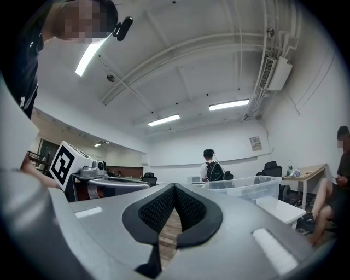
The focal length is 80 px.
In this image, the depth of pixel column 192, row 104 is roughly 2.80 metres.
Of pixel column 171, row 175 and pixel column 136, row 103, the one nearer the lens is pixel column 136, row 103.
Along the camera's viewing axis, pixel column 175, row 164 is 3.75 metres out.
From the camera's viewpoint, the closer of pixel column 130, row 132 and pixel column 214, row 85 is pixel column 214, row 85.
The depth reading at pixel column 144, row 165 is 4.27 metres.
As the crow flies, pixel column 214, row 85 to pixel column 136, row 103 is 2.75 metres.
